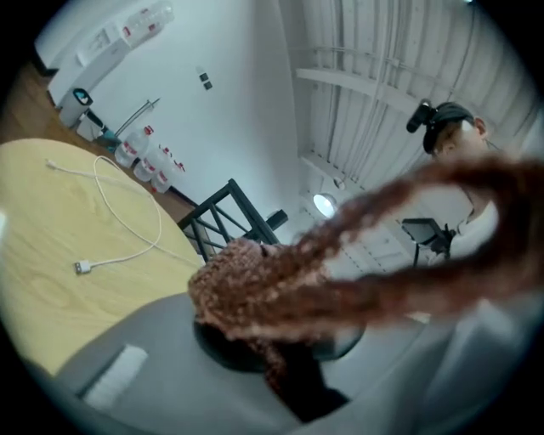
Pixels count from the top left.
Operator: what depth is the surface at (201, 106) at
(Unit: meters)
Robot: approximately 1.063 m
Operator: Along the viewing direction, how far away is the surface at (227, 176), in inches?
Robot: approximately 76.4 in
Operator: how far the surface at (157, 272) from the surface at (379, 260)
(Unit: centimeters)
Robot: approximately 345.0 cm
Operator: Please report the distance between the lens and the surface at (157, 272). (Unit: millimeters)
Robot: approximately 203 mm
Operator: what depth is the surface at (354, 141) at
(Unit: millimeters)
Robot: approximately 1494 mm
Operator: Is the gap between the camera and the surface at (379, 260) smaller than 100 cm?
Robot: no
